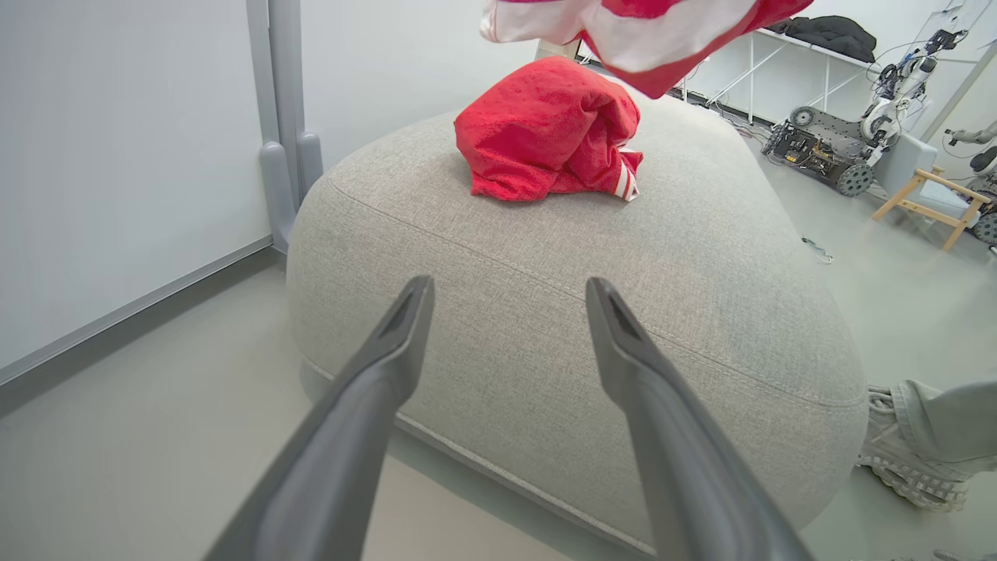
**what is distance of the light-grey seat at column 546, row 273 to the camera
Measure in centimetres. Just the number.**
30.1

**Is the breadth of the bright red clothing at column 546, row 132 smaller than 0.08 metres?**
nope

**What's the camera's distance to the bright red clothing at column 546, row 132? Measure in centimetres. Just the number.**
30.5

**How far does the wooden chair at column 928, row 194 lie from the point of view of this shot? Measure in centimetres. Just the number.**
198.2

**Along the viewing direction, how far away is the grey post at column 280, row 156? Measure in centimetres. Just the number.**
56.6

